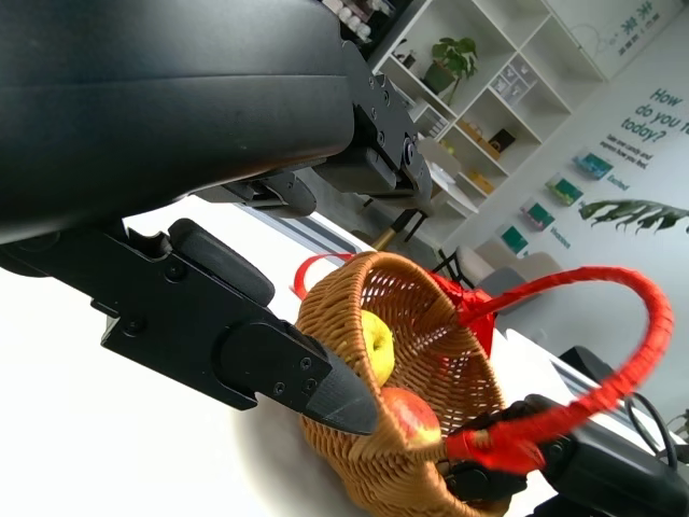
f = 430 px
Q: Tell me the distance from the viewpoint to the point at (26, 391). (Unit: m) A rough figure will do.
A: About 0.21 m from the camera.
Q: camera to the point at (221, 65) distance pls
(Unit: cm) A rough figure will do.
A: Somewhere near 7 cm.
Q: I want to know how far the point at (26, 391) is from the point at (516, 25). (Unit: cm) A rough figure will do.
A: roughly 390 cm
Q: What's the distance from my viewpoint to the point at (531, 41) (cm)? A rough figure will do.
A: Its depth is about 334 cm.
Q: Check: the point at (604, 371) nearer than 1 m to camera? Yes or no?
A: No
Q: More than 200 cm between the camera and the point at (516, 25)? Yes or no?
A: Yes
